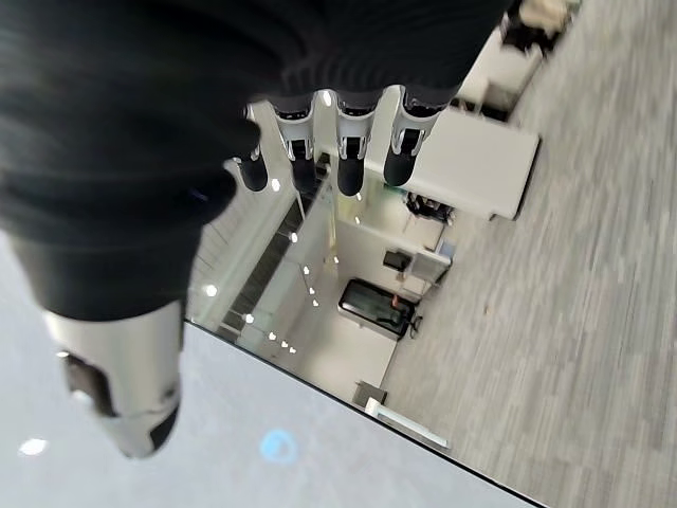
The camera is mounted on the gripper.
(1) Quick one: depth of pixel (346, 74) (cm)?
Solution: 6.8 cm
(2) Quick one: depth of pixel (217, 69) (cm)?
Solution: 4.6 cm
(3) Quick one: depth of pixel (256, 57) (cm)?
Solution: 4.9 cm
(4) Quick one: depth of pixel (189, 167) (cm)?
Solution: 5.2 cm
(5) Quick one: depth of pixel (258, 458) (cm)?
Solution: 57.3 cm
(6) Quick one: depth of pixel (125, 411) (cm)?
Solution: 6.7 cm
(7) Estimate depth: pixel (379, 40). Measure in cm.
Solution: 6.1 cm
